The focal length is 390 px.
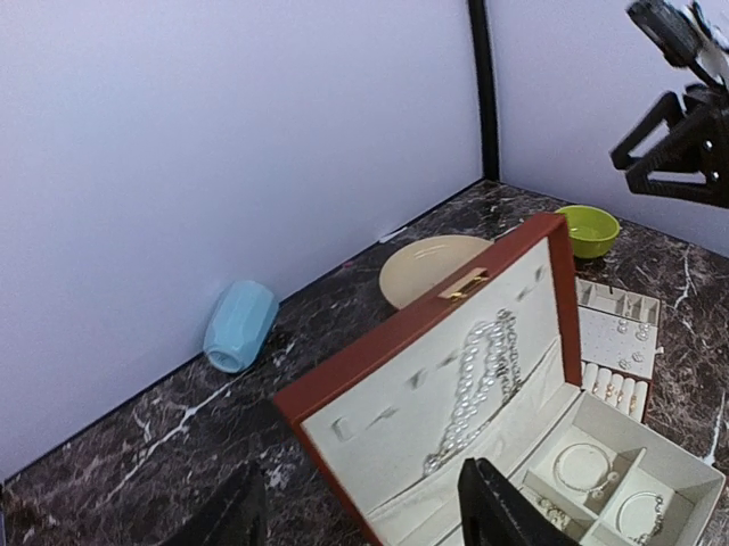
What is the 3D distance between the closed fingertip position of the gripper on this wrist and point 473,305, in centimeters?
16.3

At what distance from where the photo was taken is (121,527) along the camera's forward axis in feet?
1.051

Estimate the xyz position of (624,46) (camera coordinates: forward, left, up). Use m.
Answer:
(0.497, -0.482, 0.408)

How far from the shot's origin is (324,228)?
639 mm

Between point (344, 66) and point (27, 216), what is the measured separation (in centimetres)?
50.0

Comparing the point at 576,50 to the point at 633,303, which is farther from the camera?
the point at 576,50

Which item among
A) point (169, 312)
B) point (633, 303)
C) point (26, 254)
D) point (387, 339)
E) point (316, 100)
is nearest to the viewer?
point (387, 339)

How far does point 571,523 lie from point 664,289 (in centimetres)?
38.0

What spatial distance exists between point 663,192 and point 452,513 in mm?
267

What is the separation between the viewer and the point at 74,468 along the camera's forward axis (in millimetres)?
390

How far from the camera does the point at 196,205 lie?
49.0 centimetres

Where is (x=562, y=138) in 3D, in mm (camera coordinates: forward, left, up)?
(708, -435, 287)

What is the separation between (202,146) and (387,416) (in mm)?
419

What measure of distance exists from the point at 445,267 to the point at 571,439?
12.83 inches

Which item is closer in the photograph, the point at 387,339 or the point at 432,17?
the point at 387,339

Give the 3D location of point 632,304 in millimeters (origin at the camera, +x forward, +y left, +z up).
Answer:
(420, -362, -39)

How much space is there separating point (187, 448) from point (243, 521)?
413mm

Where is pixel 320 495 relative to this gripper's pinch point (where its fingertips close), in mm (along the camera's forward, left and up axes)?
(247, 36, -162)

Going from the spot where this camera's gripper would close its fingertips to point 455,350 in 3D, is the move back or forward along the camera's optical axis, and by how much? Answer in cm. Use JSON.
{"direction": "forward", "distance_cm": 14.1}

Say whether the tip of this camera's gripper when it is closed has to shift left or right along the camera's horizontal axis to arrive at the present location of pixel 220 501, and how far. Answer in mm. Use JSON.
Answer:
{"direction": "left", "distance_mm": 31}

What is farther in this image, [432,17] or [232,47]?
[432,17]

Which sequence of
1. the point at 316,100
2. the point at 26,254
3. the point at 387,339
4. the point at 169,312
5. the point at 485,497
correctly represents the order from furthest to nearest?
the point at 316,100
the point at 169,312
the point at 26,254
the point at 387,339
the point at 485,497

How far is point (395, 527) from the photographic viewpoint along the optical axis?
0.231m

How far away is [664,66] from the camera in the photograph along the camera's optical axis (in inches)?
17.99

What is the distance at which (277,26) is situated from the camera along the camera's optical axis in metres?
0.467

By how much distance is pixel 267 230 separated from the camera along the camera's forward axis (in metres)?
0.573

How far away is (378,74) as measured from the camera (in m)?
0.601
